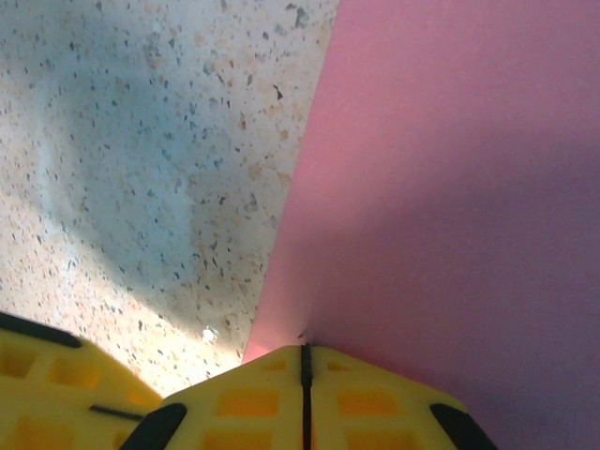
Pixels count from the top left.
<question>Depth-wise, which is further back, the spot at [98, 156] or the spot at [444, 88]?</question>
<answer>the spot at [98, 156]</answer>
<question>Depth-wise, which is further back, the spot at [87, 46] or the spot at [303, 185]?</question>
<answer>the spot at [87, 46]</answer>
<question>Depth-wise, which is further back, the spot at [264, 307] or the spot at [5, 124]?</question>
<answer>the spot at [5, 124]</answer>
